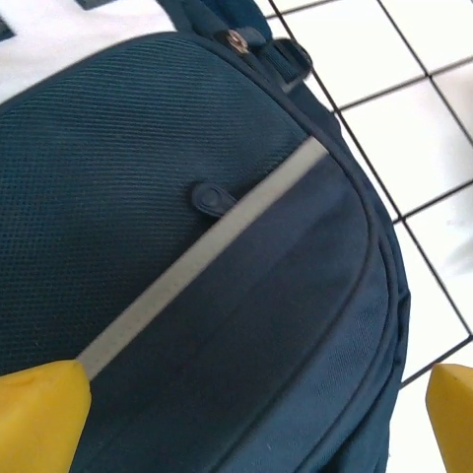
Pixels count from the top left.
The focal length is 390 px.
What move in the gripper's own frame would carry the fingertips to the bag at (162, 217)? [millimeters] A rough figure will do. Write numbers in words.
left by thirty-nine millimetres / up by nine millimetres / forward by seventy-nine millimetres
